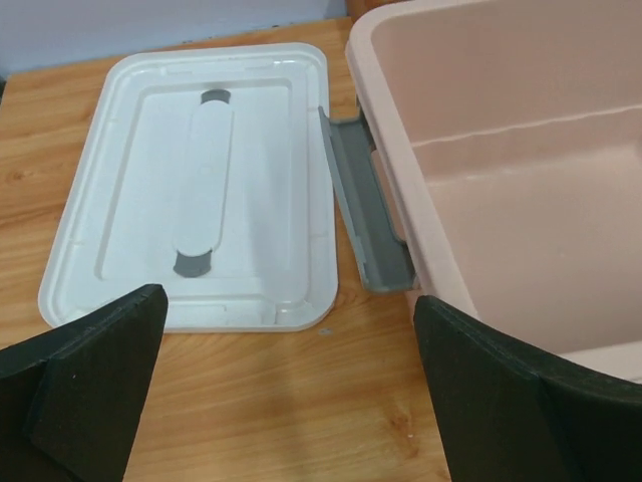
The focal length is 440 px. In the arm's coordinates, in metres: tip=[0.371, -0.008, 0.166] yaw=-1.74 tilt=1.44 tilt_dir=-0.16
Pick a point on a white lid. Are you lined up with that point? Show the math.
White lid: pixel (199, 215)
Going straight down, the gripper lands at: (316, 403)
Gap right in the image ≈ -0.094 m
Gap up in the image ≈ 0.147 m
Image right, in the arm's axes = (cos(yaw), sin(yaw)) = (cos(-1.74), sin(-1.74)) = (-0.168, -0.986)
Image up, in the arm's axes = (-sin(yaw), cos(yaw)) = (0.986, -0.168)
Move = gap right × image right + gap up × image up = -0.094 × (-0.168, -0.986) + 0.147 × (0.986, -0.168) = (0.161, 0.068) m
Target = tip + move = (0.371, -0.008) + (0.161, 0.068) = (0.532, 0.060) m
Length of the move = √(0.161² + 0.068²) = 0.175 m
Lined up (within 0.02 m)? 0.175 ≥ 0.02, so no
